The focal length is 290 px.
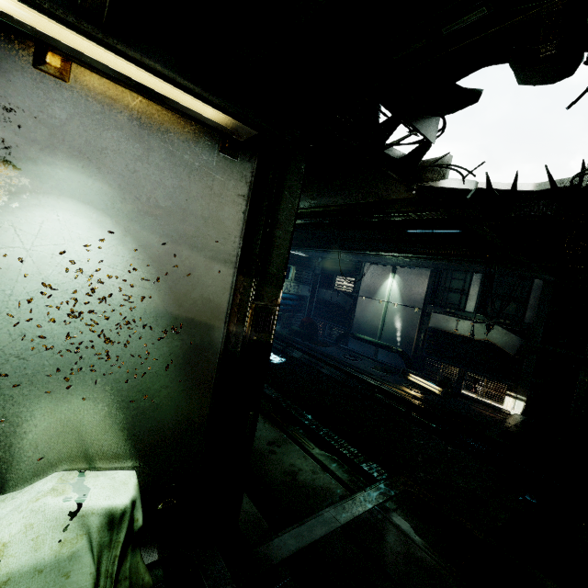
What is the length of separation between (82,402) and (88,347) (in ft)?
1.32

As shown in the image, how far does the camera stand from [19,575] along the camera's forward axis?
3.97ft

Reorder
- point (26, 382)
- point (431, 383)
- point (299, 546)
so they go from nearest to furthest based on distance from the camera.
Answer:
point (26, 382), point (299, 546), point (431, 383)

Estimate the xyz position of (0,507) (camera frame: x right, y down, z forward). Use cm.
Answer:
(-135, 98, 135)

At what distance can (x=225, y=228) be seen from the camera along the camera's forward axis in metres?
2.21

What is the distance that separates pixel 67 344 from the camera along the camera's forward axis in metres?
1.73

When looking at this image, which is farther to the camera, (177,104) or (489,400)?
(489,400)

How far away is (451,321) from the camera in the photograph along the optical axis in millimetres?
11281

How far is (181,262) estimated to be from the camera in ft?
6.74

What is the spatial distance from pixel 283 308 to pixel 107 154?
14.9 meters

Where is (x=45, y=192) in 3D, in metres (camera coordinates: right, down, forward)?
(-1.32, -0.54, 1.56)

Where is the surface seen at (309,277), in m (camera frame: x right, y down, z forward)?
(0.89, -0.94, 17.20)

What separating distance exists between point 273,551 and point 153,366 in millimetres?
2548

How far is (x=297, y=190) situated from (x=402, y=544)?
417 centimetres

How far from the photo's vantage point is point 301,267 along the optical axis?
17.0 meters

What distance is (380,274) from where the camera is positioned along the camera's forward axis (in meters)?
14.0

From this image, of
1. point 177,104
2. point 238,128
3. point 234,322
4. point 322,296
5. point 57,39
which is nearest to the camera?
point 57,39

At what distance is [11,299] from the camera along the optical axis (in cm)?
155

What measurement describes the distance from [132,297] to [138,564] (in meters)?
1.44

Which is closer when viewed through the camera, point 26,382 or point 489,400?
point 26,382

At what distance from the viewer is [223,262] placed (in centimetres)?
225

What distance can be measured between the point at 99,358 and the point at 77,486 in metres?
0.64

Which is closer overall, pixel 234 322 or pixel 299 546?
pixel 234 322
